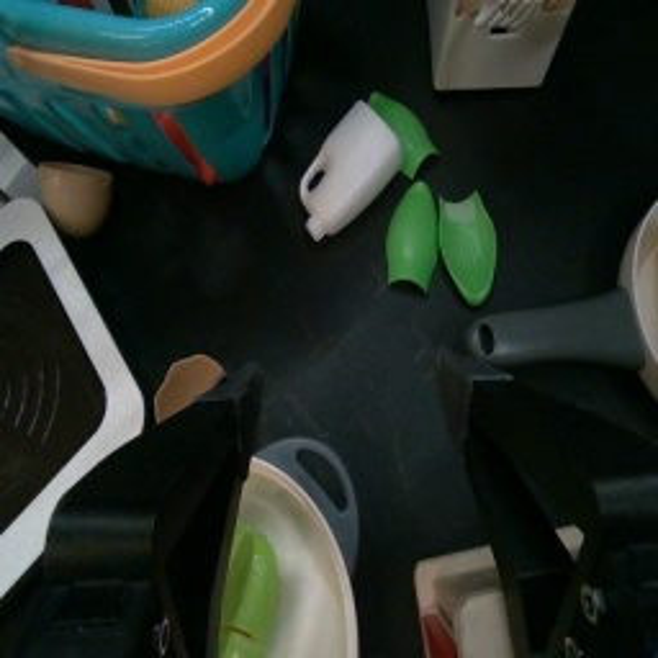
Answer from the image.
Question: what depth is the pot handle at column 553, row 330 at
Answer: Somewhere near 8.1 inches.

Question: Not the pixel distance, the real one: how far is the spot at column 322, row 50 from the plate at column 322, row 579?
Answer: About 10.7 inches, straight-line.

Question: More than 20 inches between the camera and the spot at column 34, row 232? Write 1 for yes and 0 for no.
Answer: 0

